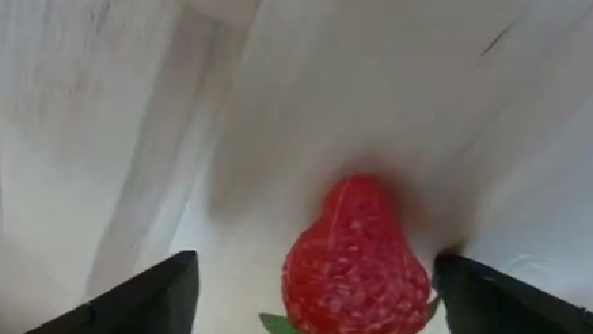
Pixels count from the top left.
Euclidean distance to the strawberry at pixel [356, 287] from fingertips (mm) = 22
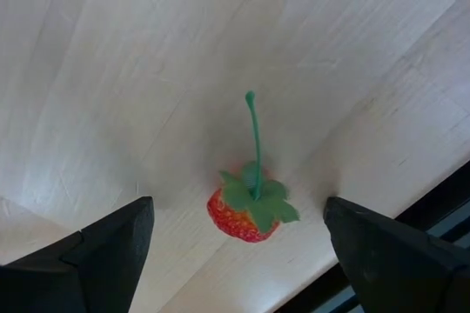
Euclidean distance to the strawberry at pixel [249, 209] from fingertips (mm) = 16
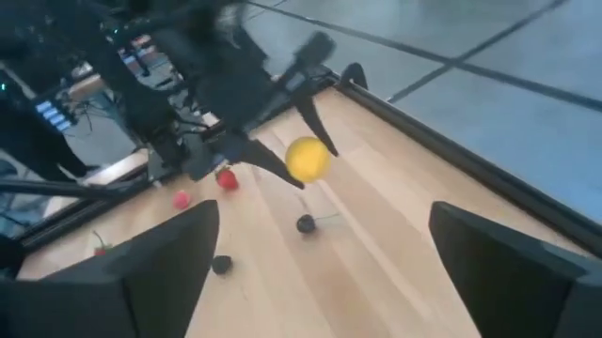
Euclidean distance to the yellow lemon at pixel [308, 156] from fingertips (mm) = 184
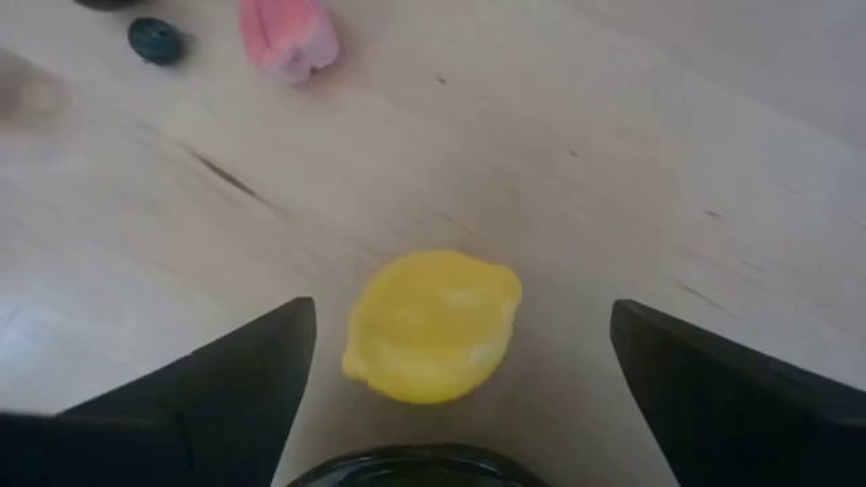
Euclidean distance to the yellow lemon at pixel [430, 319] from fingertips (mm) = 16
